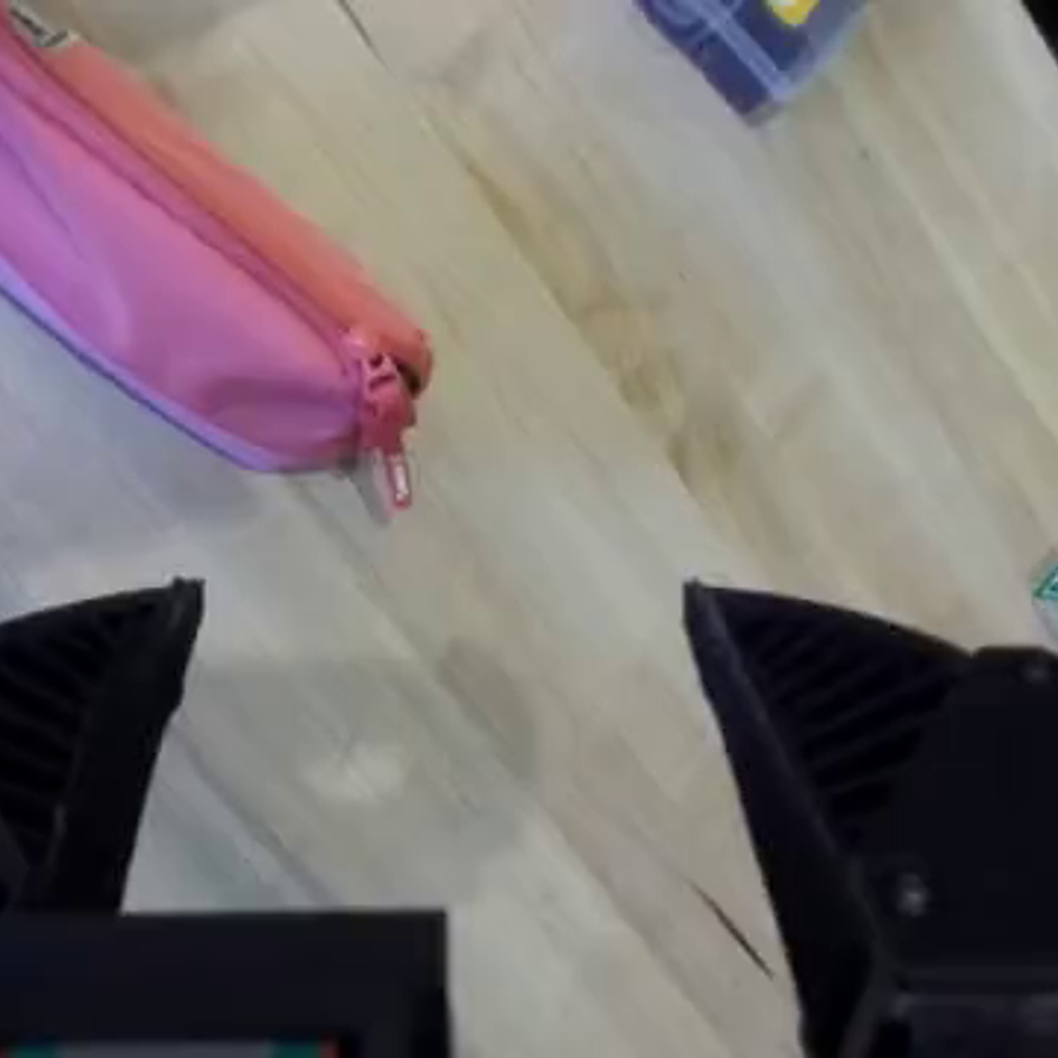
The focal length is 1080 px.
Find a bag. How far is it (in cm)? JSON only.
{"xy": [19, 142], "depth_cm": 29.4}
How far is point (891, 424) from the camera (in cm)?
50.0
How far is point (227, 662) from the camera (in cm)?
39.1
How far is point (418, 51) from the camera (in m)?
0.430
